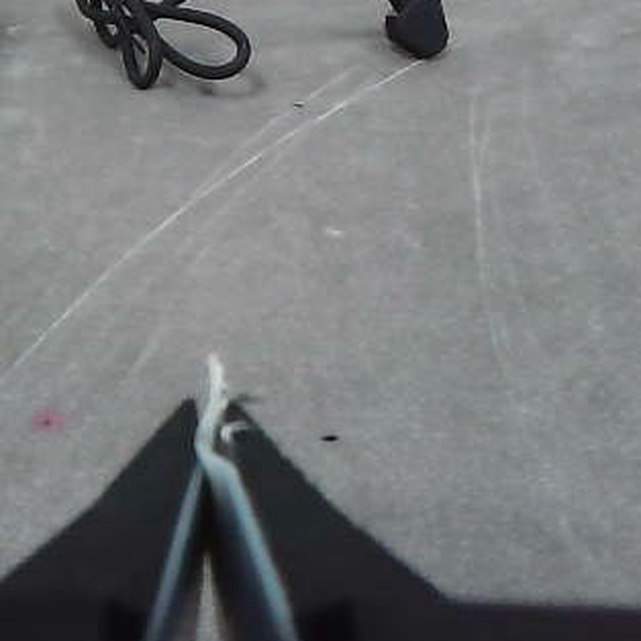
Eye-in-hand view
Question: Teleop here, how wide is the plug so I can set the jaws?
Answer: 33 mm.

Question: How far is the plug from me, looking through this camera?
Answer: 526 mm.

